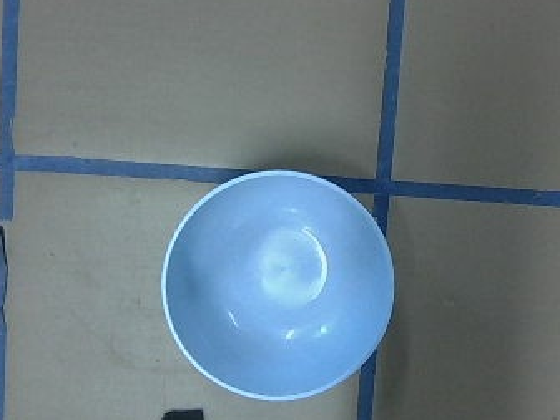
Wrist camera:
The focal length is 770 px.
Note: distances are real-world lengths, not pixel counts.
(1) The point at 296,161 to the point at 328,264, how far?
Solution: 7.0 cm
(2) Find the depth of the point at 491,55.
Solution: 48.0 cm
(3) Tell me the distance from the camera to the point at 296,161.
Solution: 50.1 cm
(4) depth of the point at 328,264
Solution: 50.2 cm
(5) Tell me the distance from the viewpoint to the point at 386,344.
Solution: 51.1 cm
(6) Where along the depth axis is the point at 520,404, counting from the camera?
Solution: 50.6 cm
